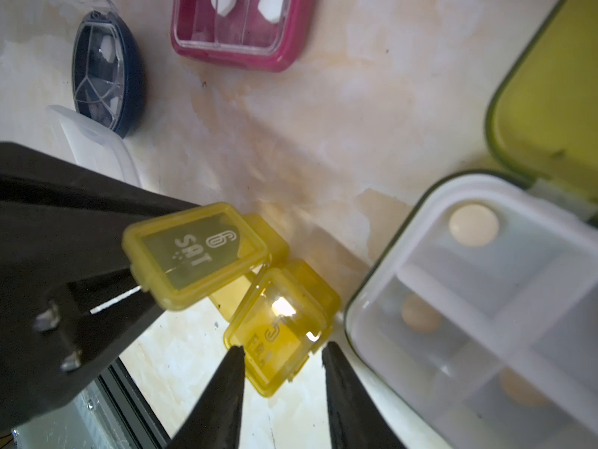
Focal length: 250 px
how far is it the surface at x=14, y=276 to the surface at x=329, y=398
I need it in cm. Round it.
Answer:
9 cm
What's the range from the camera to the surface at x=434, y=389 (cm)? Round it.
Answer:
8 cm
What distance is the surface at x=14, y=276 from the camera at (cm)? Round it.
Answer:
5 cm
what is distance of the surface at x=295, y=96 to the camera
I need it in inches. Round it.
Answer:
4 in
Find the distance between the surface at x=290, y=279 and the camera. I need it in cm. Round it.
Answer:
9 cm
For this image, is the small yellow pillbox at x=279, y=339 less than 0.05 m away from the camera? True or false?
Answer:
false
